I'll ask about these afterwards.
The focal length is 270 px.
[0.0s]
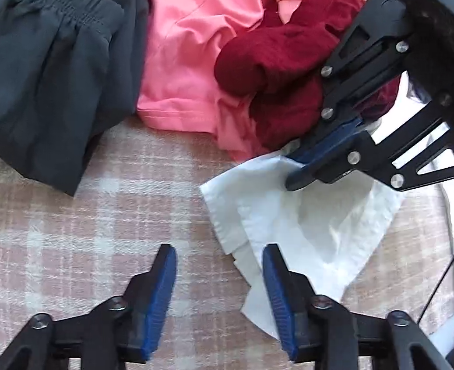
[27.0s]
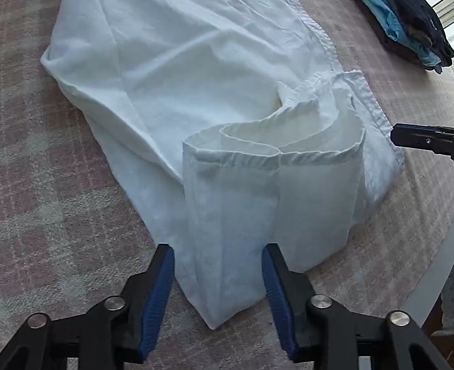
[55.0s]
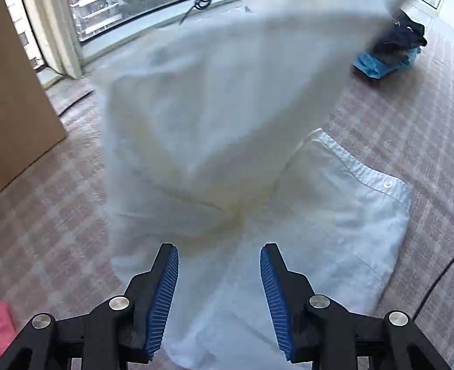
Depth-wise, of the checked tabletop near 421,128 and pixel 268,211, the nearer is pixel 268,211.
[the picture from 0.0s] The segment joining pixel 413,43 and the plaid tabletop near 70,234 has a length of 21 centimetres.
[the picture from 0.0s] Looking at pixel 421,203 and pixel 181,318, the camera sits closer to pixel 181,318.
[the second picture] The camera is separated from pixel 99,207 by 13 centimetres.
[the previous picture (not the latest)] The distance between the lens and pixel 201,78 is 15 centimetres.
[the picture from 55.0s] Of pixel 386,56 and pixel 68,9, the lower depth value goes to pixel 68,9.
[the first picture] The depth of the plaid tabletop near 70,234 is 14 centimetres.
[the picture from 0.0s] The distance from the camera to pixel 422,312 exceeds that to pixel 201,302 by 8 centimetres.
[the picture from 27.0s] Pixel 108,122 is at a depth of 12 centimetres.
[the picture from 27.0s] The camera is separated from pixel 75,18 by 11 centimetres.
